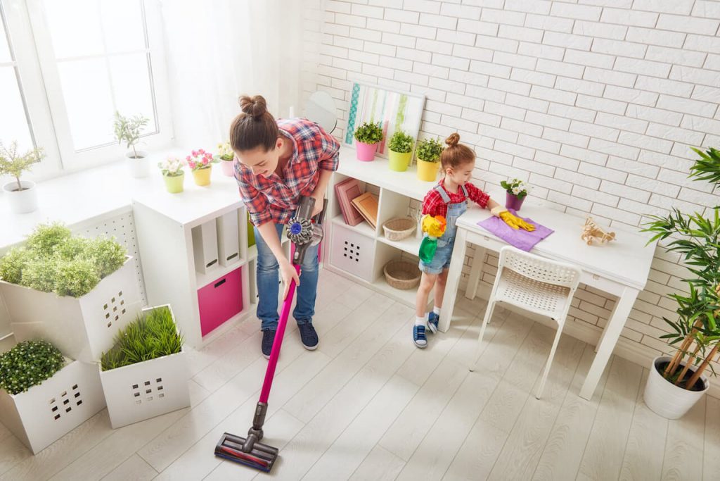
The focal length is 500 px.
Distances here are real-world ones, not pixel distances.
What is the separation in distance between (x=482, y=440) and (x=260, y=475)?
0.95 metres

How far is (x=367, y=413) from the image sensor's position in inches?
88.4

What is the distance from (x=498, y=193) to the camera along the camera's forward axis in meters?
2.76

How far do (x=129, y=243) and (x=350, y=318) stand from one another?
122 cm

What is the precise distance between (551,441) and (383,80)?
2.10m

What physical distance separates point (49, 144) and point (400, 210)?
190 centimetres

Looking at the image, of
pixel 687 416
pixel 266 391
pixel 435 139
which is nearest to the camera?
pixel 266 391

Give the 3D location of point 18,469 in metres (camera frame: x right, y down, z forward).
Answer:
(-1.29, 0.86, 1.89)

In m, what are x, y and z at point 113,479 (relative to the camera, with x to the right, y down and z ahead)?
(-0.93, 0.90, 1.88)

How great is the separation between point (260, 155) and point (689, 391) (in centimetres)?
213

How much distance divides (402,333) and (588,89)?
5.04ft

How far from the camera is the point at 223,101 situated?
108 inches

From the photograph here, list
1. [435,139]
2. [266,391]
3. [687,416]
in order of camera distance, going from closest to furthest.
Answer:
[266,391] < [687,416] < [435,139]

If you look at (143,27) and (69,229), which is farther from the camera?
(143,27)

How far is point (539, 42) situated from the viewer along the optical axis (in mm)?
2398

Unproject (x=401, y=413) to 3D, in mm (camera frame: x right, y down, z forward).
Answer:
(186, 782, 2260)

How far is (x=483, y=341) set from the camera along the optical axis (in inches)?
108

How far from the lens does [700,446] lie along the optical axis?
223 cm

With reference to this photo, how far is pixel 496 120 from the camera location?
2.64 m

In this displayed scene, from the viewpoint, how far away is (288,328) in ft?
8.91

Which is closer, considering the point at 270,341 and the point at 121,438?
the point at 121,438

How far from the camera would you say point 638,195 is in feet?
7.85

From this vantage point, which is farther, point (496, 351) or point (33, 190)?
point (496, 351)
